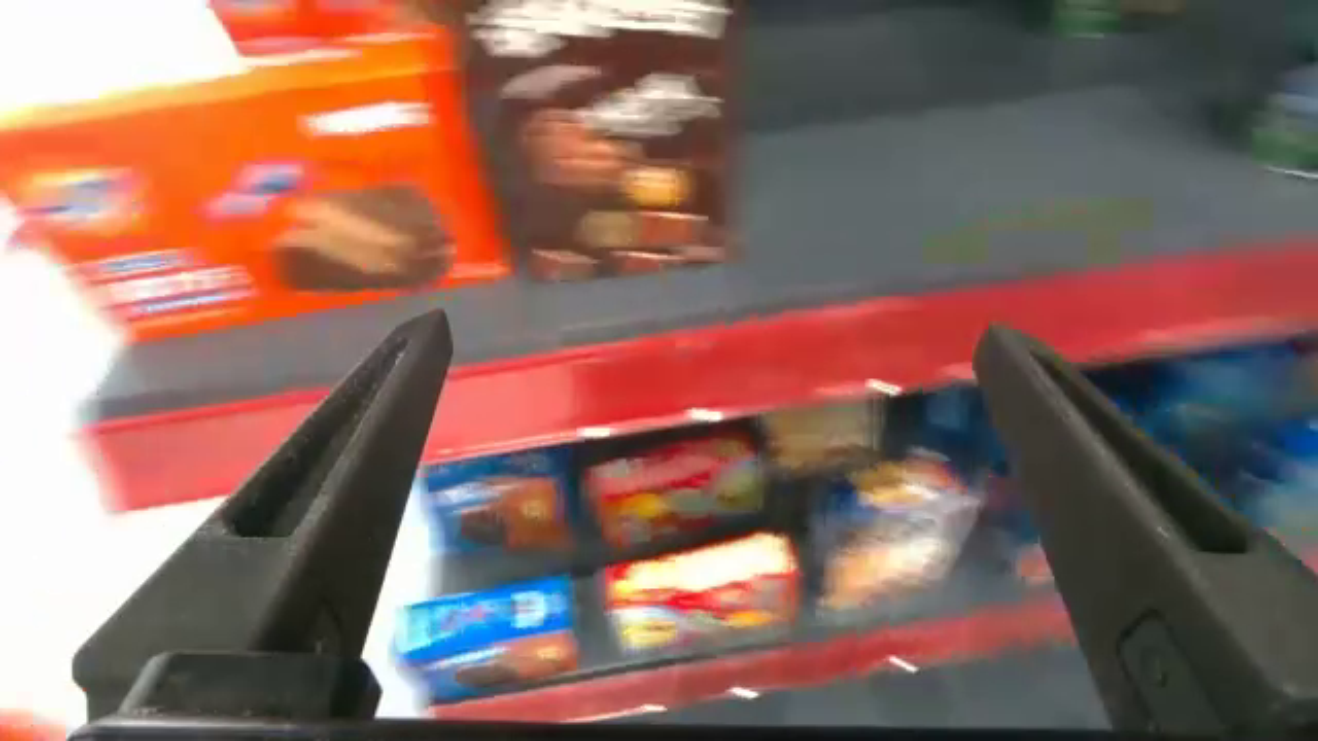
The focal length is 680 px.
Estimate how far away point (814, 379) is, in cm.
28.0
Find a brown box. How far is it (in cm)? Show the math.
Position in the image: (598, 134)
Edges: (478, 139), (730, 139)
Size in the image = 730 − 478 = 252 px
Actual size ≈ 8.8 cm
Distance = focal length × actual size ÷ size in the image = 680 × 8.8 ÷ 252 = 23.7 cm
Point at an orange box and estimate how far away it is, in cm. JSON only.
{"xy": [246, 175], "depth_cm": 23.9}
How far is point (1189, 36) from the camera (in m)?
0.423
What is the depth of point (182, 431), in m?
0.265
